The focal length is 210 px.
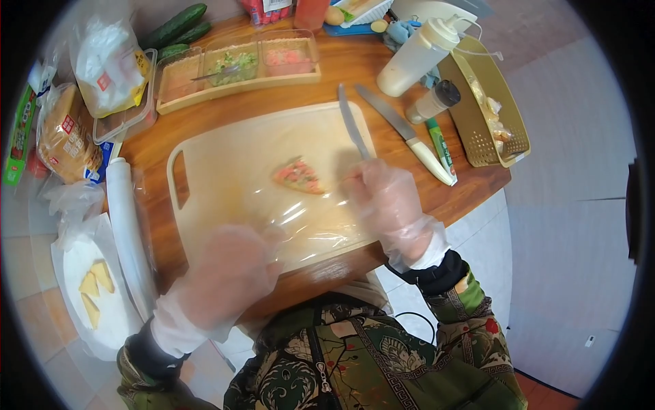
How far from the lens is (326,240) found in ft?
1.018

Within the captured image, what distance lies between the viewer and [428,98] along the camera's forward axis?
275 millimetres

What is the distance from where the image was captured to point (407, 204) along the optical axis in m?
0.237

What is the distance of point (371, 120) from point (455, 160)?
0.715ft

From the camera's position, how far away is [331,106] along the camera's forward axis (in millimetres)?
313

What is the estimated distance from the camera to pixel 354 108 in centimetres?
32.2

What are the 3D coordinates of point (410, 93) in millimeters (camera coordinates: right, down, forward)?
(175, -234, 344)

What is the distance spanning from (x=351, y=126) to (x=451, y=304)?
318 millimetres

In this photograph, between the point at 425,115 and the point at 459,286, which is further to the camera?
the point at 425,115

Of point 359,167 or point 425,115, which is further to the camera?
point 425,115

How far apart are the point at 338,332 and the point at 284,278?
113 mm

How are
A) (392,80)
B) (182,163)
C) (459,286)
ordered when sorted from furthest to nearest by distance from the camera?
1. (392,80)
2. (182,163)
3. (459,286)

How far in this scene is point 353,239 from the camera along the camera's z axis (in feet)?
1.047

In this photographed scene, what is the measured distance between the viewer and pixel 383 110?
0.336 meters

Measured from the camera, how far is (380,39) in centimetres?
34.6

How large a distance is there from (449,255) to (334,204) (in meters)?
0.182

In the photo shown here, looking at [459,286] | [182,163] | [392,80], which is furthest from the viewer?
[392,80]

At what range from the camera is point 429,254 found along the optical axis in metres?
0.227

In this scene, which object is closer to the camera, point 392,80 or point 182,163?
point 182,163

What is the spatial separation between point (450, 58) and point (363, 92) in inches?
8.54

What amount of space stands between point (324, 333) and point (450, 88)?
40.8 centimetres

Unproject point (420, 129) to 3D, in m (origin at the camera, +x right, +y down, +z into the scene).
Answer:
(0.191, -0.160, 0.355)

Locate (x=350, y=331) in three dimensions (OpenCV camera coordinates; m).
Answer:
(0.041, 0.171, 0.264)
